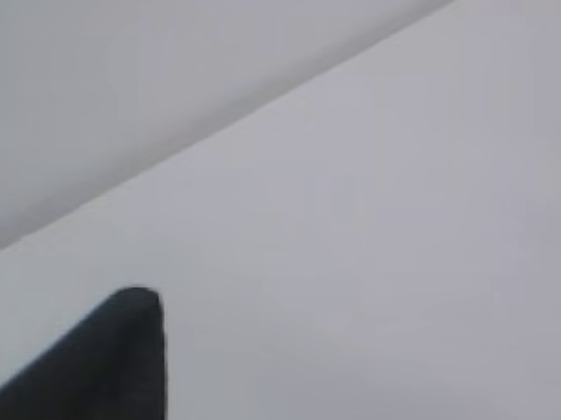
Point <211, 65> sits 61.3 centimetres from the camera.
The depth of point <303, 8> is 65.5 centimetres.
Point <497, 94> lies at roughly 66.5 centimetres from the camera.
